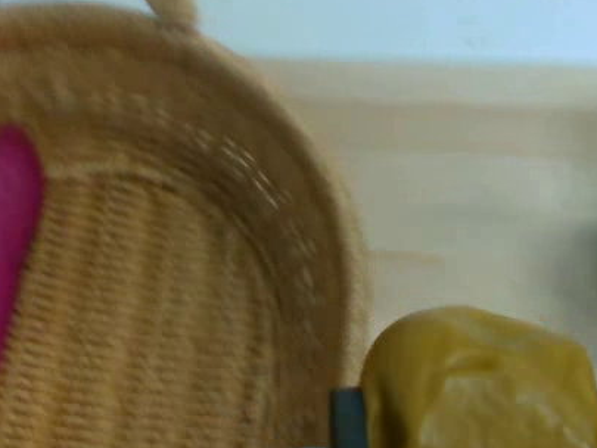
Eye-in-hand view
Who's farther from the camera here, the yellow-brown lumpy vegetable at pixel [493, 436] or the basket at pixel [182, 408]? Answer in a sentence. Answer: My answer is the basket.
Who's farther from the camera here, the point at [501, 50] or the point at [516, 347]? Answer in a sentence. Answer: My answer is the point at [501, 50].
Who's farther from the camera here, the point at [14, 77] or the point at [462, 330]? Answer in a sentence. Answer: My answer is the point at [14, 77].
Checking: how far is the point at [434, 394] from my camera right now in inches? Answer in a sentence. Answer: The point at [434, 394] sits about 6.1 inches away.
Distance from the basket at pixel [182, 408] to the yellow-brown lumpy vegetable at pixel [493, 436] in inches? Tell me briefly. Answer: About 9.5 inches, straight-line.
What distance is the point at [465, 363] from the camera at in inches? Answer in a sentence. Answer: It's about 6.3 inches away.
Compute the depth of the point at [395, 445] in camera coordinates. Measure in inches. Answer in a sentence. Answer: It's about 6.0 inches away.
If you stretched a string from the point at [465, 363] straight to the point at [434, 394], how long would it be in inches? Tell me briefly. Answer: About 0.4 inches, straight-line.
